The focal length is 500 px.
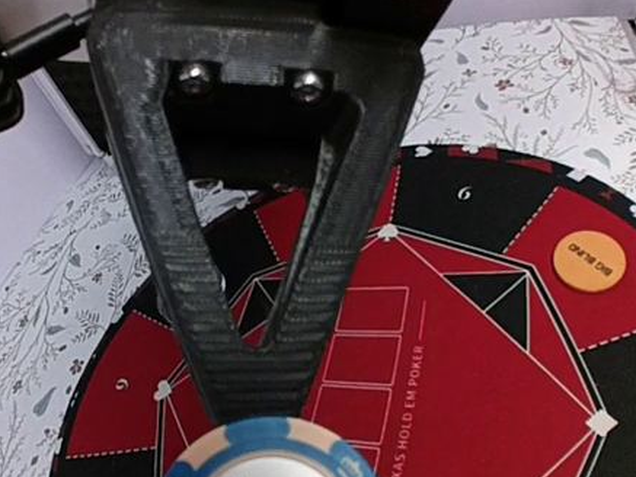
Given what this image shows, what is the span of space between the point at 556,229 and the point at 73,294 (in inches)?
17.50

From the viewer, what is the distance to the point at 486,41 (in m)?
0.515

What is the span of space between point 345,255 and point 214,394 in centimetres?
3.5

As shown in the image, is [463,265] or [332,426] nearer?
[332,426]

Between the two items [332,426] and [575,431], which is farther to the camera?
[332,426]

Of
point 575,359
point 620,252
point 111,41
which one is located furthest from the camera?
point 620,252

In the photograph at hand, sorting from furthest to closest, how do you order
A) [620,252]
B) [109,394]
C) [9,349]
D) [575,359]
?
1. [9,349]
2. [109,394]
3. [620,252]
4. [575,359]

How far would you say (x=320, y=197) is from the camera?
0.314 ft

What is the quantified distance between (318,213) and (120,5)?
0.181 ft

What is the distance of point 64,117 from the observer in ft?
1.805

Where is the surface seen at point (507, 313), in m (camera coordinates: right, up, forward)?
(0.117, -0.045, 0.289)

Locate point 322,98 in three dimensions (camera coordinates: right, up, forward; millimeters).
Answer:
(1, 28, 96)

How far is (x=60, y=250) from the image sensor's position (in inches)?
21.03

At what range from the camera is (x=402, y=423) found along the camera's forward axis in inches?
10.41

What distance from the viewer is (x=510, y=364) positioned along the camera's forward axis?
266 mm

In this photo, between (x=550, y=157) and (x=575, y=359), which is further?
(x=550, y=157)

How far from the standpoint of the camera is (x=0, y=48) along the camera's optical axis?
9.2cm

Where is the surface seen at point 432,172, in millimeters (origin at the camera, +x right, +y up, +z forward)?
(94, 54, 396)

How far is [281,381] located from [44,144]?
2.115 ft

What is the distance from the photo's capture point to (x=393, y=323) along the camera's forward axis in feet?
1.027

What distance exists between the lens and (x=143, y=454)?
0.997 ft

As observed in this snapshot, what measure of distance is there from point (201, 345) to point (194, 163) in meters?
0.046

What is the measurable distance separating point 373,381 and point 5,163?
53.0 cm
